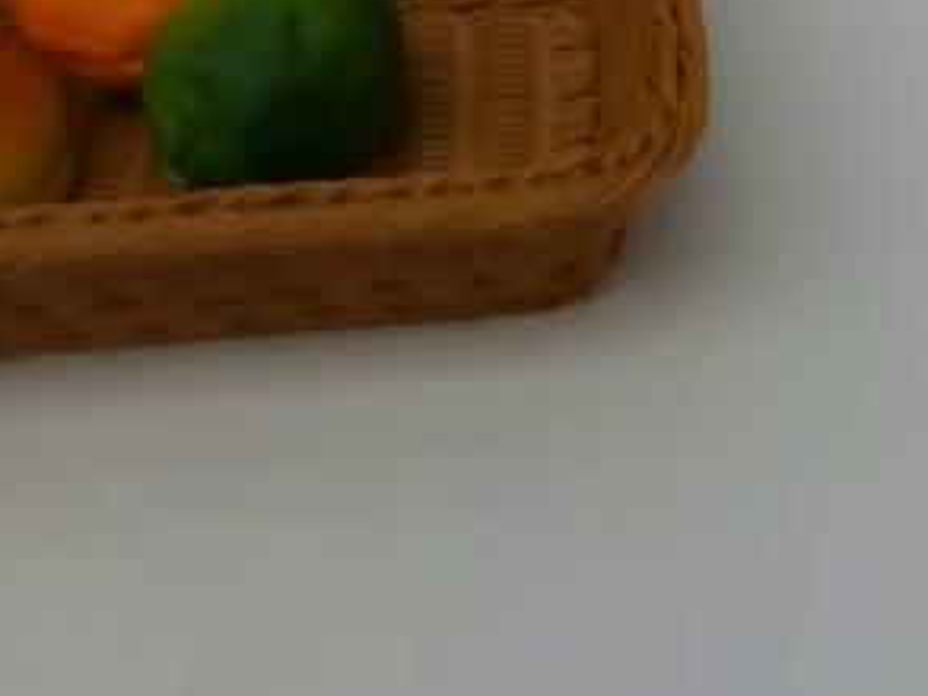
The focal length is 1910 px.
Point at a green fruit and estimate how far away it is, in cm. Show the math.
Location: (271, 84)
Opposite edges: (146, 79), (405, 56)
Span in pixels = sqrt((405 - 146)^2 + (79 - 56)^2) = 260 px
Real span: about 7.3 cm
Distance = focal length * real span / span in pixels = 1910 * 7.3 / 260 = 53.6 cm
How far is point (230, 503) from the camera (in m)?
0.507
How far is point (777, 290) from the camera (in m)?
0.551
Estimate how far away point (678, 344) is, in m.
0.538
